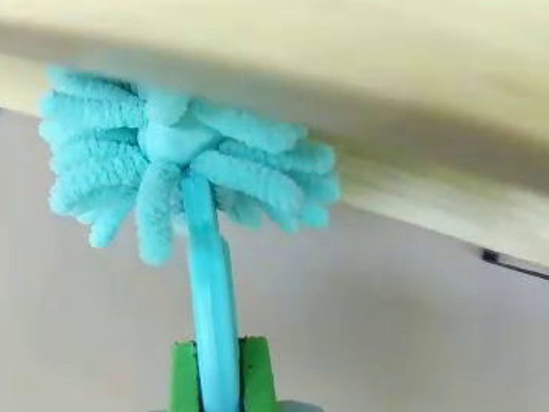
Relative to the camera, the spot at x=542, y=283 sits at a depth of 343 mm.
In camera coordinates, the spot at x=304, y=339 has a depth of 372 mm.
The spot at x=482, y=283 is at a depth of 351 mm.
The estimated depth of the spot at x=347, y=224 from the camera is 370 mm.
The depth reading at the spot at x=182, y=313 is 389 mm.
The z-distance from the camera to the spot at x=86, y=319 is 403 mm.
